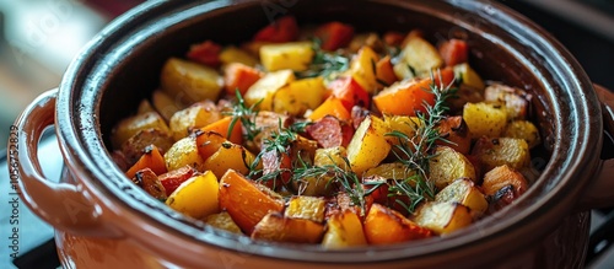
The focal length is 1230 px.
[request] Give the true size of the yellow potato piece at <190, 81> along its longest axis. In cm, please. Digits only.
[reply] 3.6
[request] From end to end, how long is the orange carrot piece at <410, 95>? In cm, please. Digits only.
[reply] 4.4
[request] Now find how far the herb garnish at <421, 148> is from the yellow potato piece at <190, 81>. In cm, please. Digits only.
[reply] 15.2
